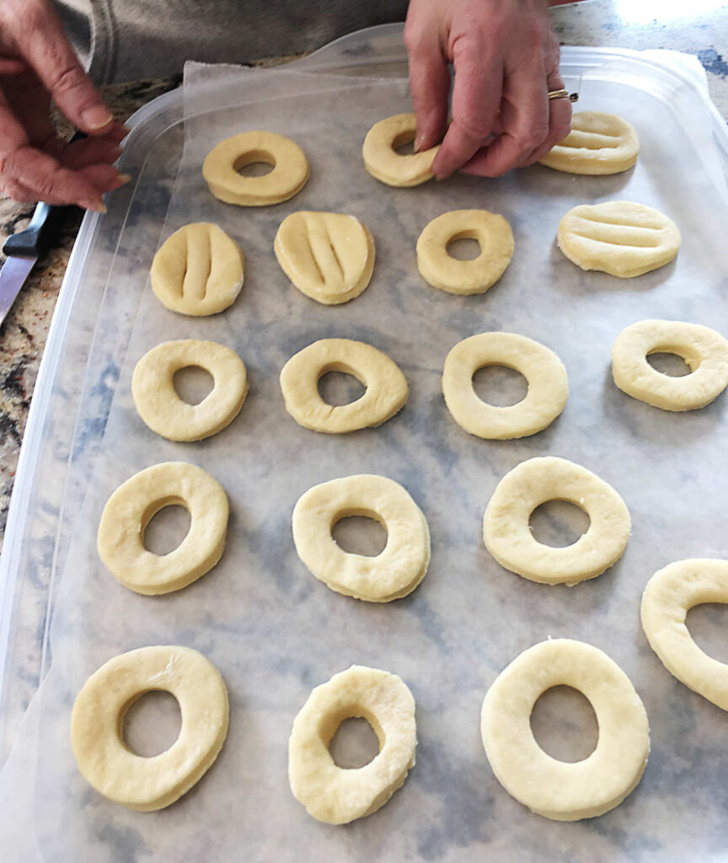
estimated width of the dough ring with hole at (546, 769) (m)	0.072
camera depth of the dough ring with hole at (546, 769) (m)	0.465
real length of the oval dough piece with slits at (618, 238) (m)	0.070
